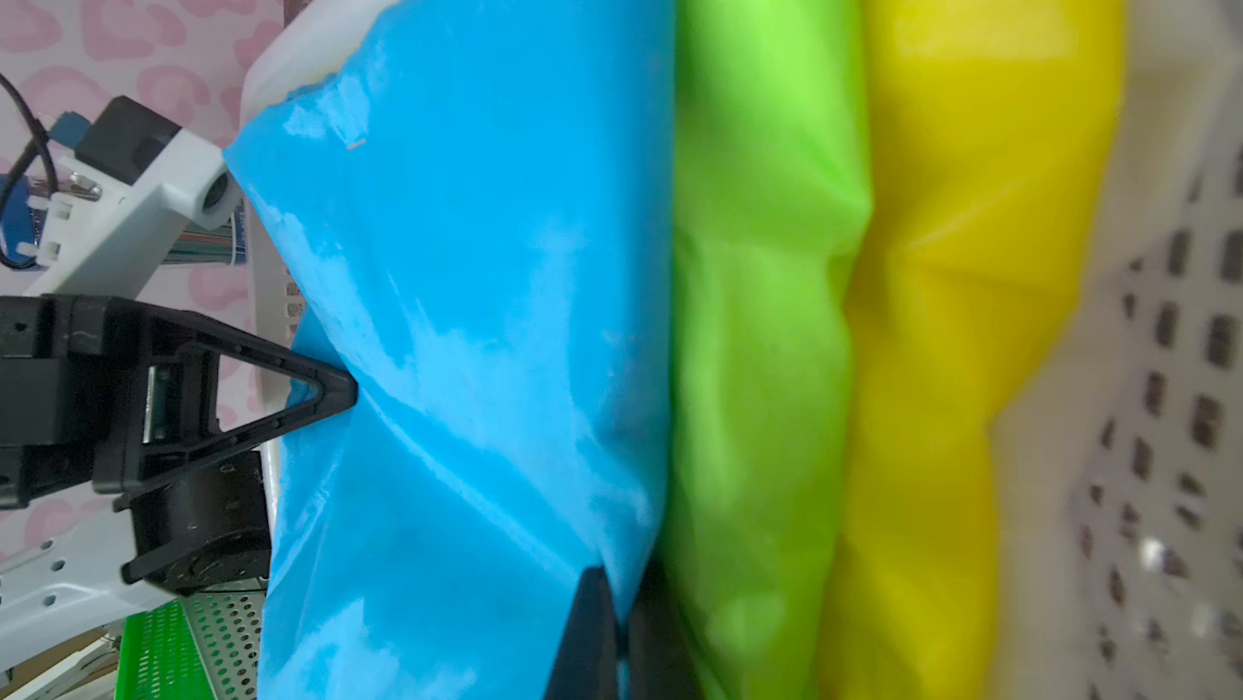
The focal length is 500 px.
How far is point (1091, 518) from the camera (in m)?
0.088
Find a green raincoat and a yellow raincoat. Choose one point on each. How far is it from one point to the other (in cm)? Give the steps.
Green raincoat: at (761, 252), depth ≈ 7.4 cm
Yellow raincoat: at (981, 252), depth ≈ 7.0 cm
Offset in the image plane ≈ 3.0 cm
Depth offset = 7.4 − 7.0 = 0.4 cm
Total distance = √(offset in the image plane² + depth offset²) = √(3.0² + 0.4²) = 3.0 cm
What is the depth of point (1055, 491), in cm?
8.1
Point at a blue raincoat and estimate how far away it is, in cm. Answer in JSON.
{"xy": [482, 329], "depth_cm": 10.6}
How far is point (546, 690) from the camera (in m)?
0.067
